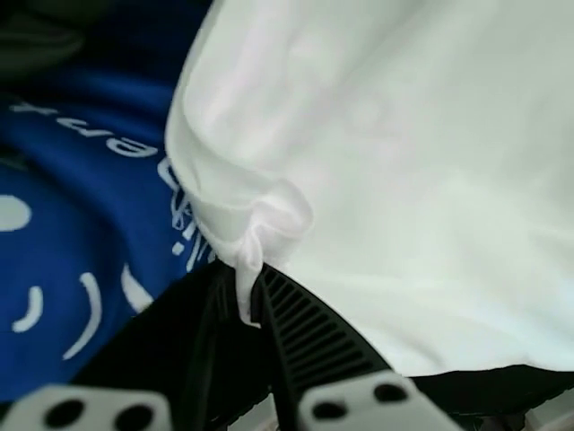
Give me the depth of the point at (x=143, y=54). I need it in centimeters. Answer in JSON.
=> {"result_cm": 12.5}
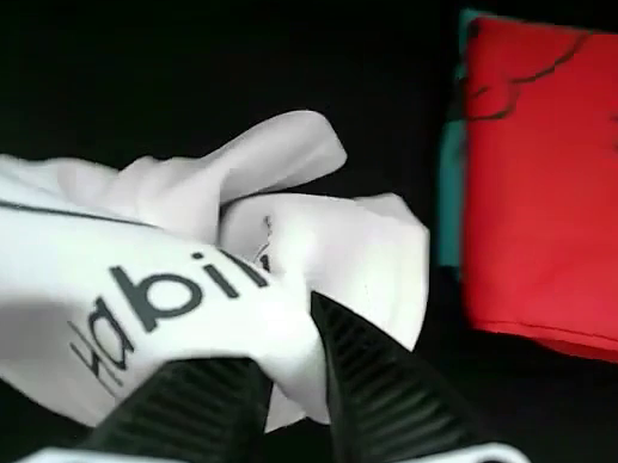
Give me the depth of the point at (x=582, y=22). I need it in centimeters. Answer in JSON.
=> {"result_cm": 26.9}
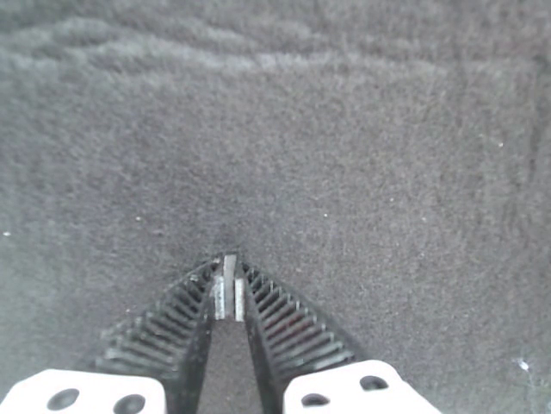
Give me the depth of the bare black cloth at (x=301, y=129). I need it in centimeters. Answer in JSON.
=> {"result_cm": 13.7}
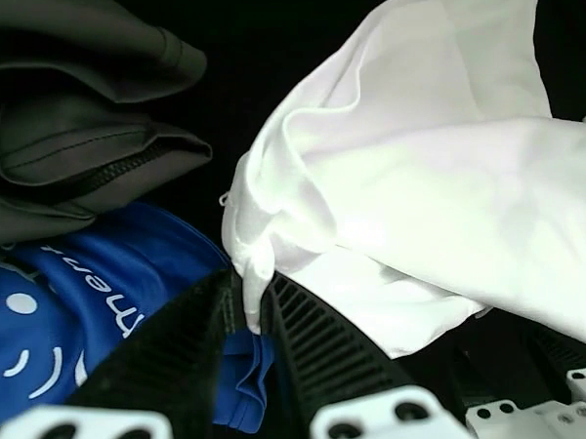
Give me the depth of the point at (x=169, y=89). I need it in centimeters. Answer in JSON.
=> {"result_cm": 18.8}
